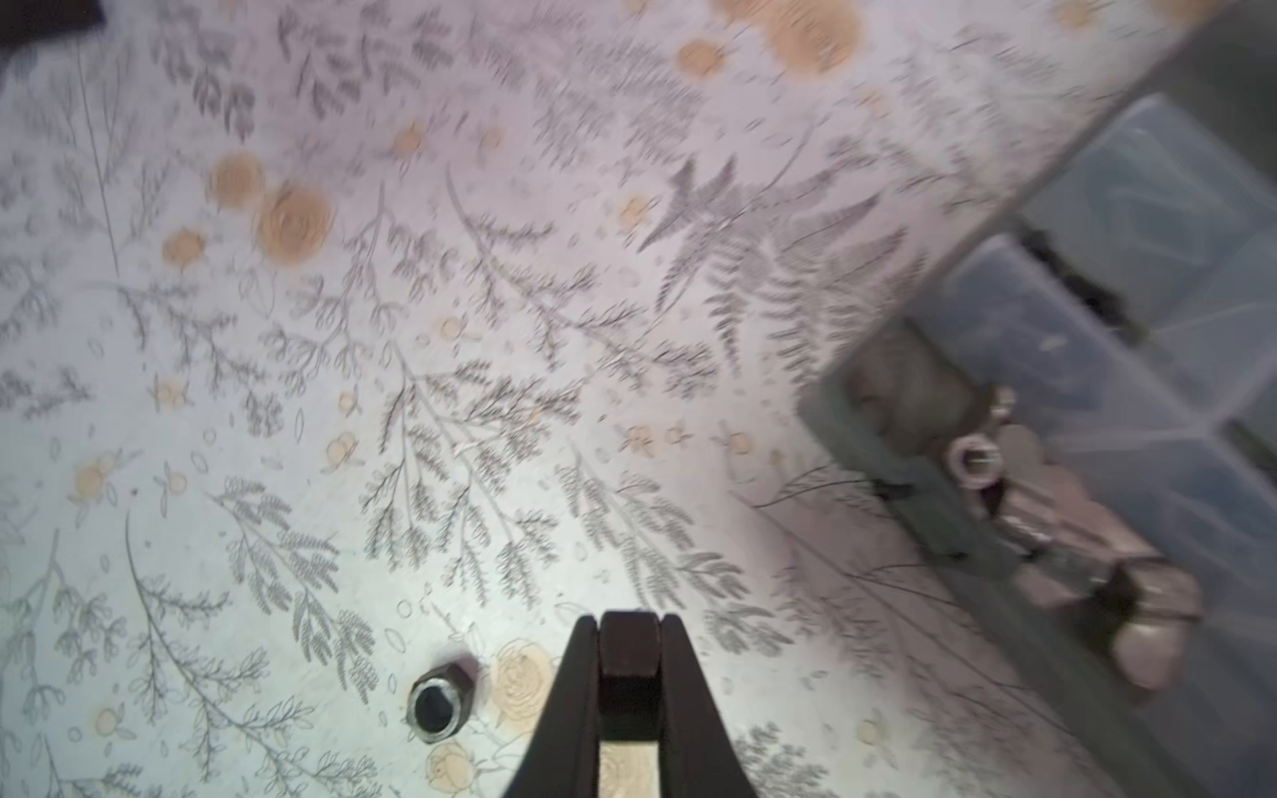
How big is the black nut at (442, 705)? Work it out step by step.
Actual size: about 2.2 cm
Edges: (417, 680), (462, 724)
Size in the image = sqrt((462 - 417)^2 + (724 - 680)^2) = 63 px
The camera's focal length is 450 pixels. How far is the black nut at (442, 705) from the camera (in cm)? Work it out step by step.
Distance from the camera = focal length * actual size / size in the image = 450 * 2.2 / 63 = 15.7 cm
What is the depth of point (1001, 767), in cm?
16.0
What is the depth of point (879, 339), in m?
0.188
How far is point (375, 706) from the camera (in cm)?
17.7
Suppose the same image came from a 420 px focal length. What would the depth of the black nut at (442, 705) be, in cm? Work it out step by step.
Distance from the camera = focal length * actual size / size in the image = 420 * 2.2 / 63 = 14.7 cm
